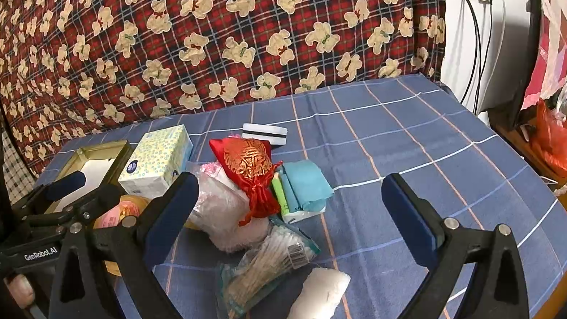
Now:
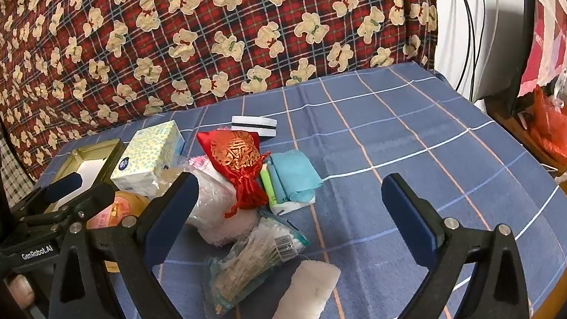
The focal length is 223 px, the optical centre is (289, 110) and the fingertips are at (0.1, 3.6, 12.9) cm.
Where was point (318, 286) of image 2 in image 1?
[329, 293]
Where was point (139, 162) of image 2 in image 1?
[149, 166]
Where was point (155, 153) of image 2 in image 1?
[165, 157]
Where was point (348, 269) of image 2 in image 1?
[356, 277]
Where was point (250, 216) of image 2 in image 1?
[262, 224]
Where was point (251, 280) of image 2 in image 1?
[263, 286]
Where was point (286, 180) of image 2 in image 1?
[298, 190]
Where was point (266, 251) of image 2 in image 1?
[279, 259]
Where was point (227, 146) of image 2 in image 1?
[240, 154]
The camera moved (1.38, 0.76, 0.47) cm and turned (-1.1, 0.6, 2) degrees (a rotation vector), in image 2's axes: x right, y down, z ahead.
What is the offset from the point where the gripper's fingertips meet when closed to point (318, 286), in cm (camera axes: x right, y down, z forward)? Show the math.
In image 1: (329, 293)
Lens distortion: too large to triangulate
Depth by eye ~ 13.2 cm
Right of the camera ~ 2.3 cm
Down from the camera ~ 13.7 cm
From the fingertips = (right, down, depth) - fingertips = (2.3, 13.7, 13.2) - (0.1, 3.6, 12.9) = (2.2, 10.1, 0.3) cm
Between the fingers? no
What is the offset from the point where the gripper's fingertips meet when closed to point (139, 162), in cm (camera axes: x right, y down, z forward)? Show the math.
In image 1: (149, 166)
Lens distortion: too large to triangulate
Depth by eye ~ 25.9 cm
Right of the camera ~ -21.4 cm
Down from the camera ~ 7.5 cm
From the fingertips = (right, down, depth) - fingertips = (-21.4, 7.5, 25.9) - (0.1, 3.6, 12.9) = (-21.5, 3.9, 13.0) cm
Between the fingers? no
